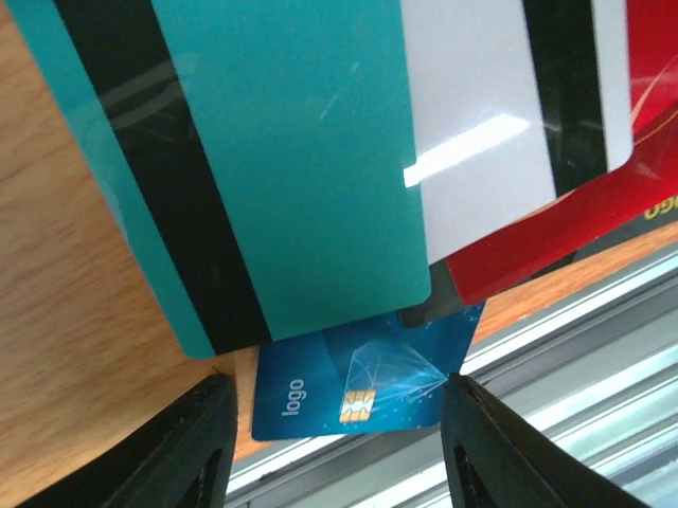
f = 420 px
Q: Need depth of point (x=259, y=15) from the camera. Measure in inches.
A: approximately 2.4 in
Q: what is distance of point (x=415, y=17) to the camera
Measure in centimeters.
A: approximately 6.6 cm
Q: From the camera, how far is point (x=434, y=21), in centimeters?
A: approximately 6.7 cm
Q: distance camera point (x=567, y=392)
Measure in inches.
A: approximately 5.1 in
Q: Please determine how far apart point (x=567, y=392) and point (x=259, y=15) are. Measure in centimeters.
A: approximately 13.5 cm
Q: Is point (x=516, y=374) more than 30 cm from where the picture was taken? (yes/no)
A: no
